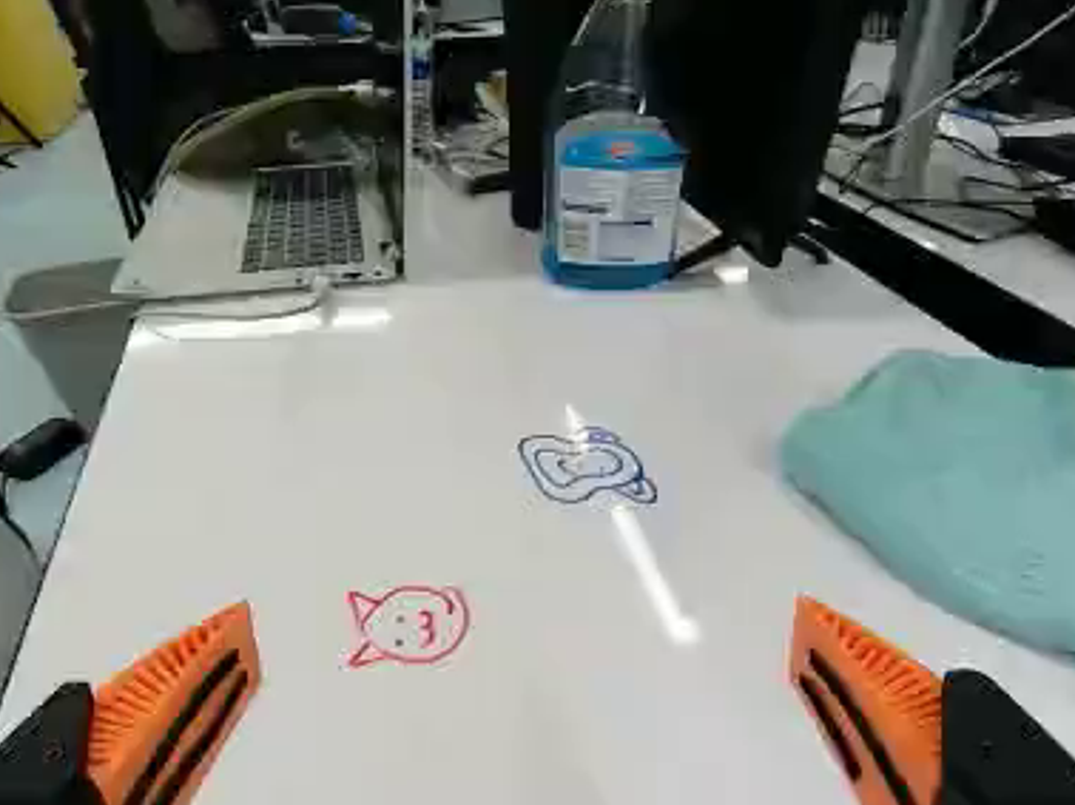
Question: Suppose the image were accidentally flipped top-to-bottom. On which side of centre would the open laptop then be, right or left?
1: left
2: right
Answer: 1: left

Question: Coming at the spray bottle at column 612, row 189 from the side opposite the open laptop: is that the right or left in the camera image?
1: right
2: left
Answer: 1: right

